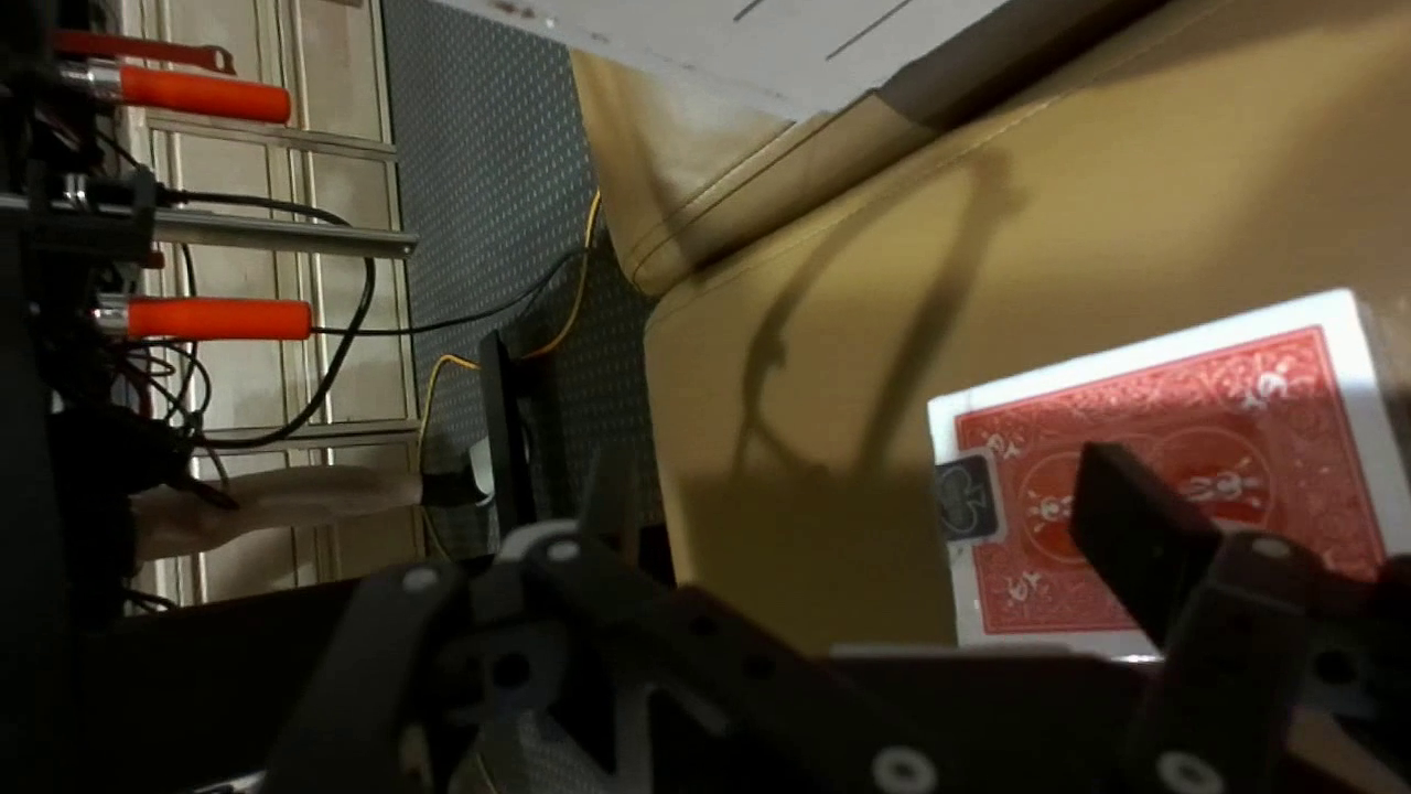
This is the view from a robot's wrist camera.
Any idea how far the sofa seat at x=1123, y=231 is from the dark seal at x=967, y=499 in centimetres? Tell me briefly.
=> Estimated: 8.7 centimetres.
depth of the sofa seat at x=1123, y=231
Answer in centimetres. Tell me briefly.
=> Close to 21.9 centimetres.
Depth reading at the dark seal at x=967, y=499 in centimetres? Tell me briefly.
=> 19.9 centimetres, roughly.
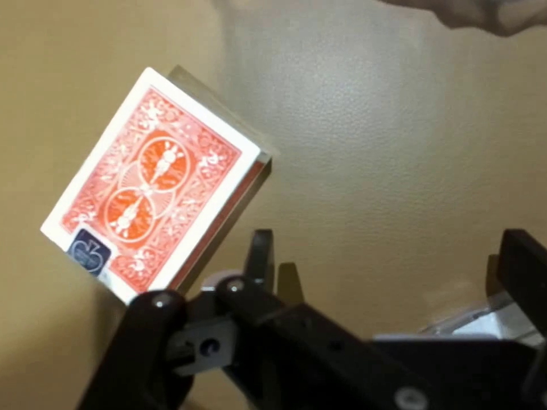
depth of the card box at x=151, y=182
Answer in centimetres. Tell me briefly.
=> Close to 18.9 centimetres.
